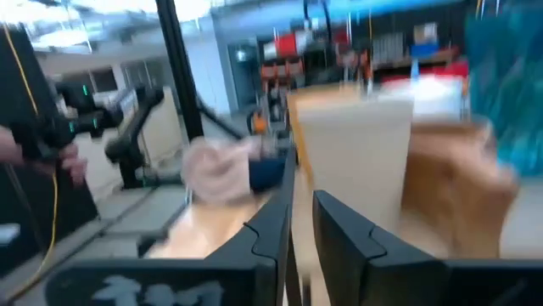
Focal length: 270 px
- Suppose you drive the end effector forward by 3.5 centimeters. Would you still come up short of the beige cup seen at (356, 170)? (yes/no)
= Yes.
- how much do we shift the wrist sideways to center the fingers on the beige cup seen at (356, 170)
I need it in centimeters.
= right: 4.5
